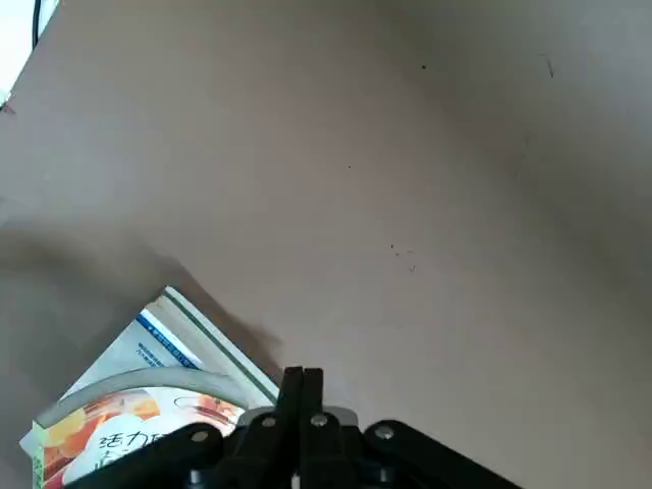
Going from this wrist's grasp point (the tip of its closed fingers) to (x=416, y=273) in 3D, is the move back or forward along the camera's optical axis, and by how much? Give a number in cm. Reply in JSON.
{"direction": "forward", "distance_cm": 20.7}

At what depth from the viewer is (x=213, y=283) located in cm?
39.7

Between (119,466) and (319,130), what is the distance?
305 mm

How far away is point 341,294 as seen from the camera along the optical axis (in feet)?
1.24

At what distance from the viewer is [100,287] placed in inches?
16.48

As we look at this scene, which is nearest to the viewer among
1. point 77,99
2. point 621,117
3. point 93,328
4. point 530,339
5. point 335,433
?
point 335,433

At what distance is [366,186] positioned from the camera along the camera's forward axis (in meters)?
0.35

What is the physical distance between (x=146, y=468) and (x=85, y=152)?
1.281ft

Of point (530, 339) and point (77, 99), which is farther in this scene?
point (77, 99)

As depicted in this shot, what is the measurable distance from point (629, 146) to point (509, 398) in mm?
243

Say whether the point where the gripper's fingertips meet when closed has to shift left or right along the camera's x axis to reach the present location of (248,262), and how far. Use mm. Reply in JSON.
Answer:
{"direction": "left", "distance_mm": 69}

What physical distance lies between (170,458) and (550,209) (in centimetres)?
34.1

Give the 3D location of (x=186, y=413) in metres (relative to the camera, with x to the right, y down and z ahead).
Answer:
(-0.131, 0.155, 0.365)

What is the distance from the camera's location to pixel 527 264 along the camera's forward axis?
1.135 feet

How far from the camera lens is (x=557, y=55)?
0.31 meters

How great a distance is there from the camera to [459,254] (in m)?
0.35

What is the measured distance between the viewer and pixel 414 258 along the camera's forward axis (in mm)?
361

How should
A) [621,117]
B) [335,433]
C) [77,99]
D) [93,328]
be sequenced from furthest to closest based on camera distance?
[93,328], [77,99], [621,117], [335,433]

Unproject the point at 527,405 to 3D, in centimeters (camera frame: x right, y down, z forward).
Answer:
(18.9, 15.1, 37.1)

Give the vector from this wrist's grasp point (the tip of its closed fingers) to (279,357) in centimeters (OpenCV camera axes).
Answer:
(-4.0, 5.8, 24.6)

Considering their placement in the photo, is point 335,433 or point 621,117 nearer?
point 335,433

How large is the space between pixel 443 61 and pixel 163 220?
0.30m

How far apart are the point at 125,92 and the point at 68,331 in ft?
0.88

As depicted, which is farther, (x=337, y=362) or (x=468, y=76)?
(x=337, y=362)

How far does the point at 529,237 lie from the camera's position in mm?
341

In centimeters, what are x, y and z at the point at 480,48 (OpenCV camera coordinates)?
(12.4, -16.1, 31.8)

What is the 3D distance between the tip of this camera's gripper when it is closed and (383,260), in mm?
222
